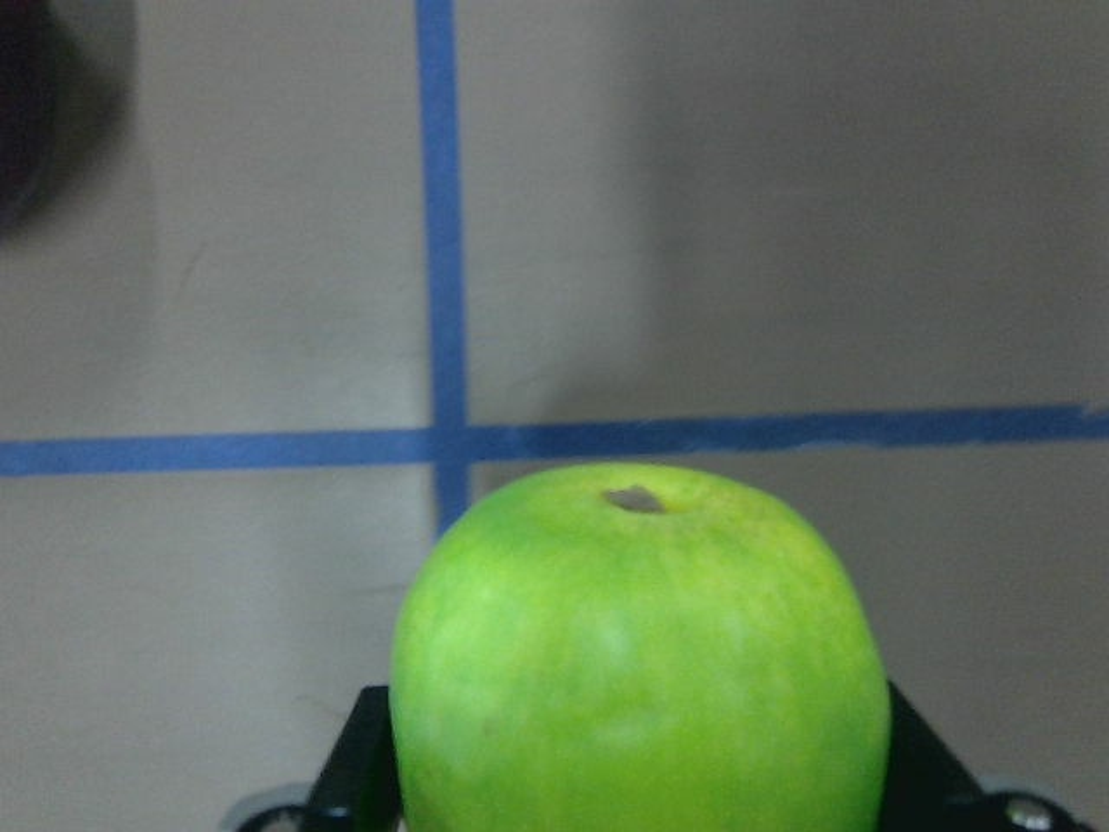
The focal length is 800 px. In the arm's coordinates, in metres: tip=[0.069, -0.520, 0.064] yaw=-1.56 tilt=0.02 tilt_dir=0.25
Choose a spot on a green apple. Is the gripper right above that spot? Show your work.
Green apple: pixel (633, 649)
Spot straight below the gripper: (621, 707)
Offset right in the picture ≈ 0.000 m
Offset up in the picture ≈ 0.025 m
Picture right, in the arm's axes = (cos(yaw), sin(yaw)) = (cos(-1.56), sin(-1.56)) = (0.011, -1.000)
Picture up, in the arm's axes = (-sin(yaw), cos(yaw)) = (1.000, 0.011)
Move = offset right × picture right + offset up × picture up = 0.000 × (0.011, -1.000) + 0.025 × (1.000, 0.011) = (0.025, 0.000) m
Target = tip + move = (0.069, -0.520) + (0.025, 0.000) = (0.094, -0.520) m
Length of the move = √(0.025² + 0.000²) = 0.025 m
Lined up (within 0.02 m)? 0.025 ≥ 0.02, so no
